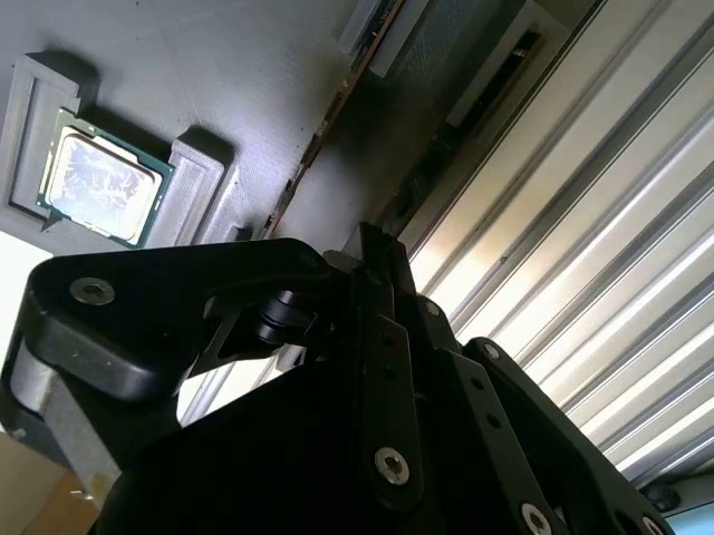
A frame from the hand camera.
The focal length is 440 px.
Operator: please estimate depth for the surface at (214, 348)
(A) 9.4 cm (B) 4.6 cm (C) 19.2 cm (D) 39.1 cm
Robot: A
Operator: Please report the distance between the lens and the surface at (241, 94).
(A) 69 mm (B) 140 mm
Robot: B
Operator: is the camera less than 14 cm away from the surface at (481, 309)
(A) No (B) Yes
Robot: A
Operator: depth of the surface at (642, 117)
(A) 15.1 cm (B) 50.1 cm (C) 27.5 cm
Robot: A
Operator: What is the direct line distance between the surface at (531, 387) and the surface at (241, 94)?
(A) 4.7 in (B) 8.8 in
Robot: A
